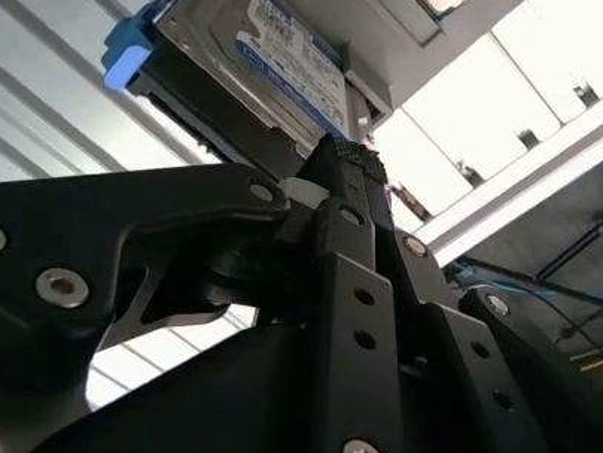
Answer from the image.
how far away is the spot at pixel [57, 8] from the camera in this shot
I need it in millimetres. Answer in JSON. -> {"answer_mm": 317}
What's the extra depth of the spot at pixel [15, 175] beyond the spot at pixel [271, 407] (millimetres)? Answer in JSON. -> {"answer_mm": 305}
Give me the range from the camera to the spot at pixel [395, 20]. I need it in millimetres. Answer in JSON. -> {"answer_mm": 298}
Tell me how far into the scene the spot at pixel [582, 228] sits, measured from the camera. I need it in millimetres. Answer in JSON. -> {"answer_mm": 1373}
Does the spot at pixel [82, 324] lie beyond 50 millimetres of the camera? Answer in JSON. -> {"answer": true}
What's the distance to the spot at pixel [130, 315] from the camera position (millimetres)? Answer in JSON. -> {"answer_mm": 101}
